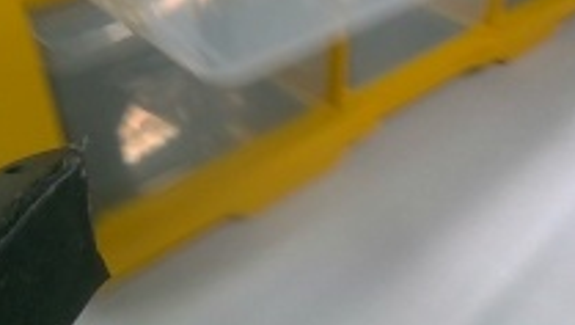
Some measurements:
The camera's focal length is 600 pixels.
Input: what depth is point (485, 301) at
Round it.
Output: ~21 cm.
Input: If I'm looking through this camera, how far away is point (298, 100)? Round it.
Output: ~25 cm.
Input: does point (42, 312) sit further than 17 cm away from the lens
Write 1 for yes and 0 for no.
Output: 0
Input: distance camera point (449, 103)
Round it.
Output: ~30 cm.
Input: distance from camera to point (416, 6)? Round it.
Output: ~28 cm.
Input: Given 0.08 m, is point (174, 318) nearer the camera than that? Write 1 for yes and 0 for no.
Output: 0
